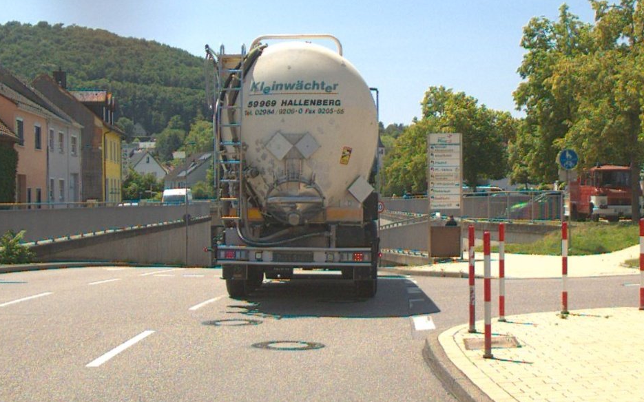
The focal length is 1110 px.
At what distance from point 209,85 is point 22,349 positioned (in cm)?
576

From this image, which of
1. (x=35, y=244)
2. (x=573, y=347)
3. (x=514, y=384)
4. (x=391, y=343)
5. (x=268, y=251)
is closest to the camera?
(x=514, y=384)

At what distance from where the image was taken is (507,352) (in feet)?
34.1

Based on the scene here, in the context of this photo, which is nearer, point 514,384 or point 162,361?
point 514,384

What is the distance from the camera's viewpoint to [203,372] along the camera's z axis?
33.0 ft

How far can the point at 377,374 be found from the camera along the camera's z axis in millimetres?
10030

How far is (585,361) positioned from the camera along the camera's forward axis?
9.64 metres

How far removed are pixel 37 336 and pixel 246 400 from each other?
15.8 feet

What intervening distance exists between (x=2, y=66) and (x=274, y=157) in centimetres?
5367

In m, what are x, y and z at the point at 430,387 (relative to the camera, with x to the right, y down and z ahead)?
(0.91, 1.50, 9.38)

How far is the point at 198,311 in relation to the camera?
1590cm

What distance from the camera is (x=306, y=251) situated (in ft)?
52.2

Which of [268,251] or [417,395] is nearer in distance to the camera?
[417,395]

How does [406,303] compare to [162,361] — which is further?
[406,303]

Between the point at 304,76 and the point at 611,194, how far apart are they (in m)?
32.5

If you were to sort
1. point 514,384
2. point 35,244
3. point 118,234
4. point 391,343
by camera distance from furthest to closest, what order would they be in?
point 118,234 > point 35,244 > point 391,343 > point 514,384

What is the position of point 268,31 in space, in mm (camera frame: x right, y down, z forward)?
(-797, -2402, 16487)

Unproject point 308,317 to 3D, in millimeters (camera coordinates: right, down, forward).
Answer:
(-177, 1508, 15092)

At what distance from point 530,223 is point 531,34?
1089cm

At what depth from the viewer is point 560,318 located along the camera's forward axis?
1291cm

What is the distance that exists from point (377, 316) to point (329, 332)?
6.35 feet

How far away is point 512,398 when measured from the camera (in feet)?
26.6

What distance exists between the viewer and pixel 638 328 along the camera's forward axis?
464 inches
